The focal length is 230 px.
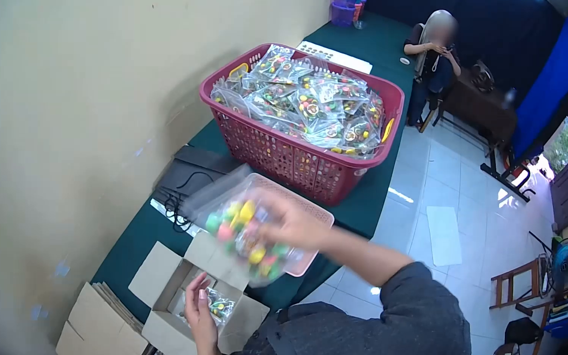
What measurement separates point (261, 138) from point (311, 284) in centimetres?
48.3

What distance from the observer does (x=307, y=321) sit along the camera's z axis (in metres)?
0.32

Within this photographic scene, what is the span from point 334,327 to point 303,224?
0.529ft

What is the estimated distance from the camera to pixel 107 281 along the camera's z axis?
616 mm

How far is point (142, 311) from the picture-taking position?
596mm

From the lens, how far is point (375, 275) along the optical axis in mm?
370

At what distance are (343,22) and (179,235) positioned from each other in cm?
204.9

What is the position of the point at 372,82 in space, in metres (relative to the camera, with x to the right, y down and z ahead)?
(0.320, -0.338, 0.740)

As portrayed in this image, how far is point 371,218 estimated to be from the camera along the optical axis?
0.75 meters

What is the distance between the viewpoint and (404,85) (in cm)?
127.3

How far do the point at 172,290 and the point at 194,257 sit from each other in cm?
14.5

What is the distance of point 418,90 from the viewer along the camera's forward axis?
6.096ft

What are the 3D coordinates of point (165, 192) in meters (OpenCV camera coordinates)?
(-0.454, 0.062, 0.810)

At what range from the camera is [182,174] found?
2.731ft

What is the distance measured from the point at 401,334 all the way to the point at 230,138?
0.69 metres

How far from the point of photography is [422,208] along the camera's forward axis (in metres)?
1.71

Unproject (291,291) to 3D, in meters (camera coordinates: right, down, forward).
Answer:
(0.023, 0.350, 0.650)

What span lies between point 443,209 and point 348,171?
5.452ft
